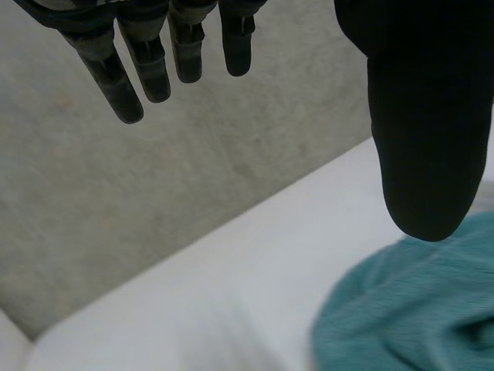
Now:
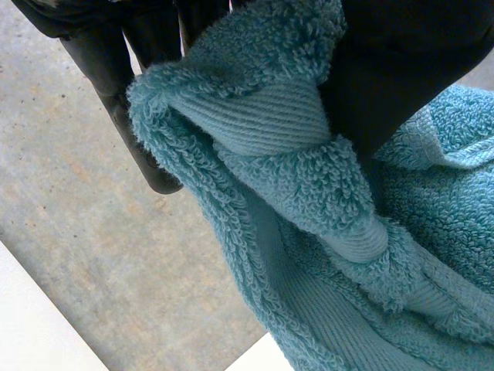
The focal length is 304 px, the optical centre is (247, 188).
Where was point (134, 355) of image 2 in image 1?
[7, 264]
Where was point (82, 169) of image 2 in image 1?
out of view
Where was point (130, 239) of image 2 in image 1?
[18, 132]
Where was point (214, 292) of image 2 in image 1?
[115, 211]
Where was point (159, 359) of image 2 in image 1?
[38, 271]
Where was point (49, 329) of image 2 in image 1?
out of view
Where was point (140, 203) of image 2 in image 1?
[37, 92]
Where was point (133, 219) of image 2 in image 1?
[25, 110]
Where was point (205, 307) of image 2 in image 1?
[102, 224]
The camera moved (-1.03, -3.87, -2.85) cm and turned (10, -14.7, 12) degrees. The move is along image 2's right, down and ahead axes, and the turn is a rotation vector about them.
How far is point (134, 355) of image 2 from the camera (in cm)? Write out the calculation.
In image 1: (7, 264)
Lens distortion: small
Without the rotation = (7, 264) rotated by (-10, 14.7, -12) degrees = (126, 346)
Disparity in y = 346 - 355 = -9 px, too small to triangulate
Estimated depth: about 70.1 cm
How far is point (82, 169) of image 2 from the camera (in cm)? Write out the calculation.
In image 1: out of view, so can't triangulate
Estimated depth: about 69.3 cm
